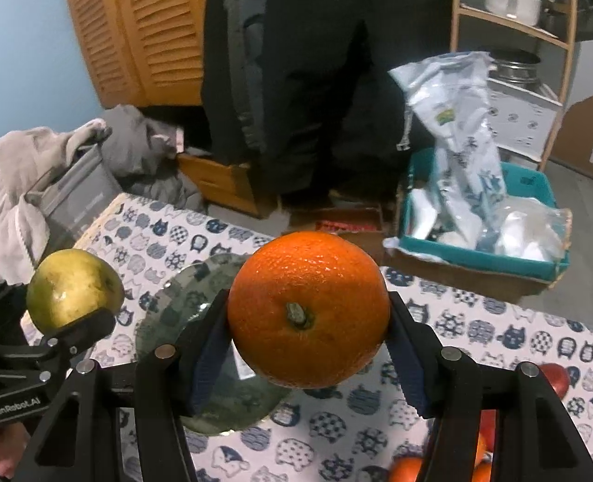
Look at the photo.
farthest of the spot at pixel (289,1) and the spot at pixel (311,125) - The spot at pixel (311,125)
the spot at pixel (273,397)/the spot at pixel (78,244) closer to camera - The spot at pixel (273,397)
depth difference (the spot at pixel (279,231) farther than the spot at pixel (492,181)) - 47.6 cm
